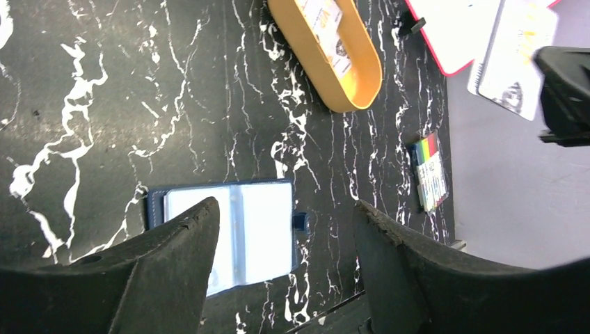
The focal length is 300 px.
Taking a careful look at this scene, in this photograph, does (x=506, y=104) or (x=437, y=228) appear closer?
(x=506, y=104)

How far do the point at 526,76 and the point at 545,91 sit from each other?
0.105 feet

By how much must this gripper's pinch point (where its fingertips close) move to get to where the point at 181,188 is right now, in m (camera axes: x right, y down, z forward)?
(-0.091, -0.002, 0.111)

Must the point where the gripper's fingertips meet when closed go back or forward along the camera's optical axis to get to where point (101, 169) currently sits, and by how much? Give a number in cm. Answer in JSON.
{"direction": "forward", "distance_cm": 7.1}

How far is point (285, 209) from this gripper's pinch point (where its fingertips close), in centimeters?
16.7

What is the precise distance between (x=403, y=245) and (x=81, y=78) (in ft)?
0.784

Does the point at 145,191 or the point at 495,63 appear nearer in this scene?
the point at 495,63

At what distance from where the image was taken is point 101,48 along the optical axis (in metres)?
0.223

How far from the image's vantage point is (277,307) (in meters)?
0.330

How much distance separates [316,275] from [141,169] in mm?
242

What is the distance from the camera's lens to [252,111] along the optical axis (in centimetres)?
31.6

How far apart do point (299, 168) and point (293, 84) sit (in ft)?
0.327

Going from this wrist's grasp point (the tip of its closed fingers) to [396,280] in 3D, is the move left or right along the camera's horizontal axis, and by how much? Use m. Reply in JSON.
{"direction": "right", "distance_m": 0.034}

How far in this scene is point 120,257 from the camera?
7.6 cm

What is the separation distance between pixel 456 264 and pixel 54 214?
0.779ft

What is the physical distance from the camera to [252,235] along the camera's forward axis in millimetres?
292

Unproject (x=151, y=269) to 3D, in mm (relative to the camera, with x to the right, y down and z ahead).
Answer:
(-36, 26, 77)

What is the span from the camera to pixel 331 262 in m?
0.394

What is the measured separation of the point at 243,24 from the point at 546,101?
281 mm

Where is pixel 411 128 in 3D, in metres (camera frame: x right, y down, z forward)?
(0.230, -0.078, 0.565)

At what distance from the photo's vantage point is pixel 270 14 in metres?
0.338

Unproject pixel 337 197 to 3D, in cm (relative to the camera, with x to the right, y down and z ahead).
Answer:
(6.5, 3.7, 40.8)

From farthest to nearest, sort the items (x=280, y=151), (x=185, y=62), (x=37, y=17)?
(x=280, y=151) → (x=185, y=62) → (x=37, y=17)

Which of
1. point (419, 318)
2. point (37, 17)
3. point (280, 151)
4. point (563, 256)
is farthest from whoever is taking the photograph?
point (563, 256)

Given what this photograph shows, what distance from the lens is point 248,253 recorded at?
0.288 m

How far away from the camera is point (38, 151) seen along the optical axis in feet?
0.644
